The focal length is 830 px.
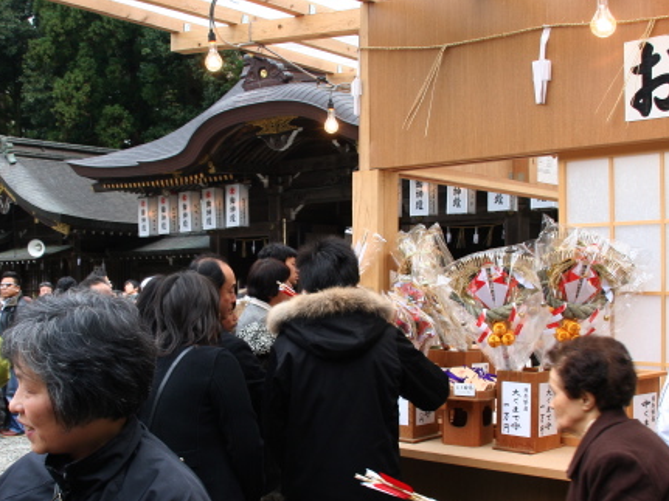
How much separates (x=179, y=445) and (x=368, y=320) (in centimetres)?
94

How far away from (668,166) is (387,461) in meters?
2.24

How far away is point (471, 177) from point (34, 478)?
4713 millimetres

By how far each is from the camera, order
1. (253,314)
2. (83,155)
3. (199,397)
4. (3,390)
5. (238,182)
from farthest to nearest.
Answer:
(83,155), (238,182), (3,390), (253,314), (199,397)

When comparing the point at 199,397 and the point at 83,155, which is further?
the point at 83,155

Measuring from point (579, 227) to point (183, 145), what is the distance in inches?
319

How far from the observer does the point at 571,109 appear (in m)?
4.52

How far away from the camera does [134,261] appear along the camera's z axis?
16818mm

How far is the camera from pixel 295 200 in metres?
12.2

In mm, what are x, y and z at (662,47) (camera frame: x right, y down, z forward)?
(1626, -1010, 4261)

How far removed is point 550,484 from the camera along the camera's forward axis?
3996mm

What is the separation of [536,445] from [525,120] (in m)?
1.79

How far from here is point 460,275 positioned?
4.29m

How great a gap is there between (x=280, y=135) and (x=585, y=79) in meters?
6.89

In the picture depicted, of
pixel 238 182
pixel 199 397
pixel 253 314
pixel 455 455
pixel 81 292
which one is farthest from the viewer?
pixel 238 182

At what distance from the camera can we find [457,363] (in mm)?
4262

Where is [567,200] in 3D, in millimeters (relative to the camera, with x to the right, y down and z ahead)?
(1318, -280, 4798)

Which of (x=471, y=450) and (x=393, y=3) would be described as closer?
(x=471, y=450)

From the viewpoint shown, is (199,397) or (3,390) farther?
(3,390)

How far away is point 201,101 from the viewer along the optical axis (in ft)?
77.8

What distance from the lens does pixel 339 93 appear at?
10.3 meters

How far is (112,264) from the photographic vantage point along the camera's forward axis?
1676 cm

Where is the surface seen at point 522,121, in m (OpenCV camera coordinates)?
(1.03, -0.71, 4.65)
